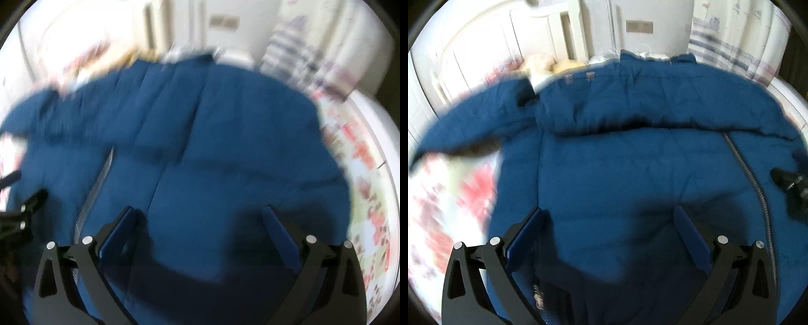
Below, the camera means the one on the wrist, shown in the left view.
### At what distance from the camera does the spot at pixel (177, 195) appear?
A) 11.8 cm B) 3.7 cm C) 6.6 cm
A

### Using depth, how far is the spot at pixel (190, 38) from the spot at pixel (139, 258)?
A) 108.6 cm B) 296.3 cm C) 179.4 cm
A

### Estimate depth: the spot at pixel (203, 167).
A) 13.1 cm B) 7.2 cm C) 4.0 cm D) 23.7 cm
A

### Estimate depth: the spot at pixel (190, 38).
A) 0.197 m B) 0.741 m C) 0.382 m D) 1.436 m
B

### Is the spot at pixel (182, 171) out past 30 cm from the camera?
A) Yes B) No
B

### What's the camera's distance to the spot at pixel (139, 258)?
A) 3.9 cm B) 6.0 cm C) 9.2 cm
C

